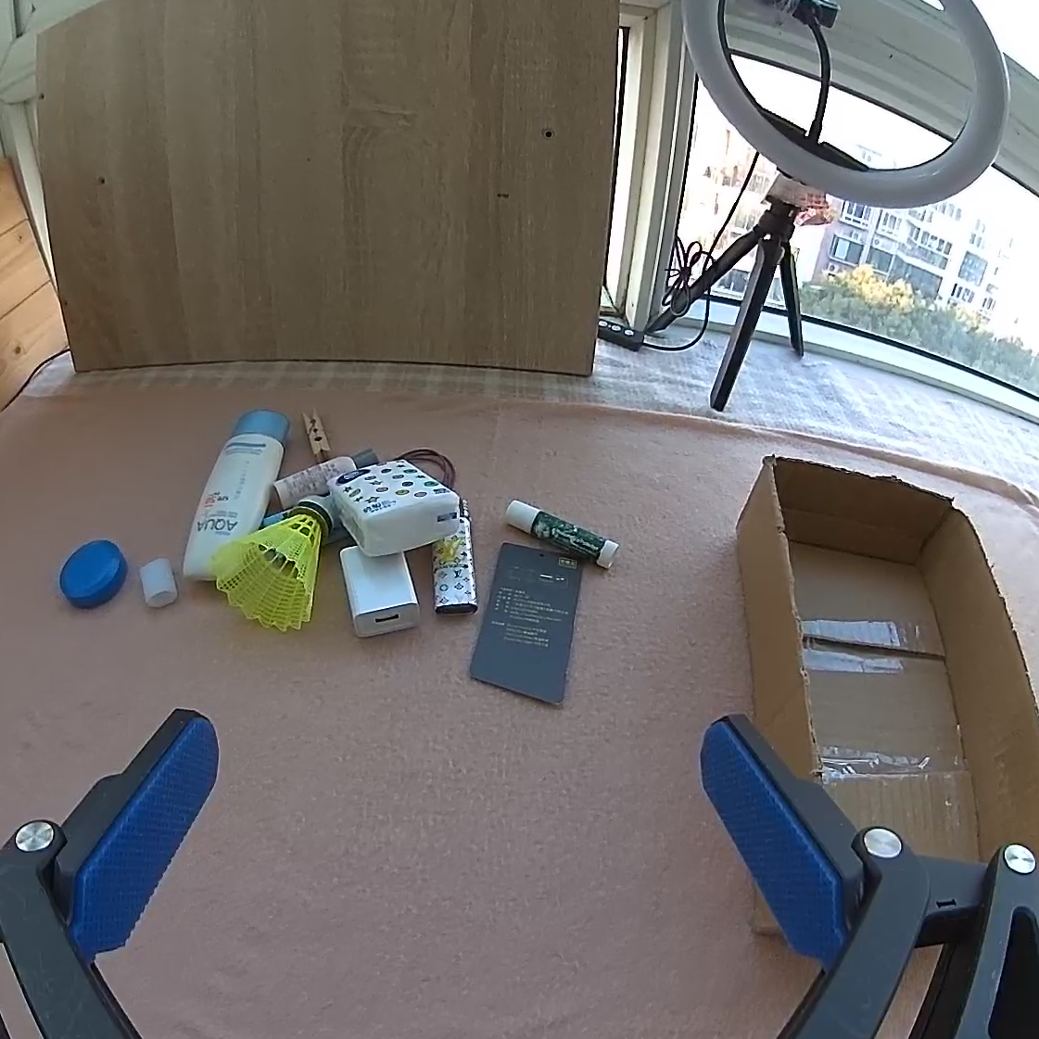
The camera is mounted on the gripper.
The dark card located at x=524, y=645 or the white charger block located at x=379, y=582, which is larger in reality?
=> the dark card
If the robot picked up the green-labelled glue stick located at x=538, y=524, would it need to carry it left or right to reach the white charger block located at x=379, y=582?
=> left
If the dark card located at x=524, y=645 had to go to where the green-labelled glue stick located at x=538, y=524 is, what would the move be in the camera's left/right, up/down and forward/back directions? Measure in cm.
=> right 1.3 centimetres, then up 6.5 centimetres, then forward 4.1 centimetres
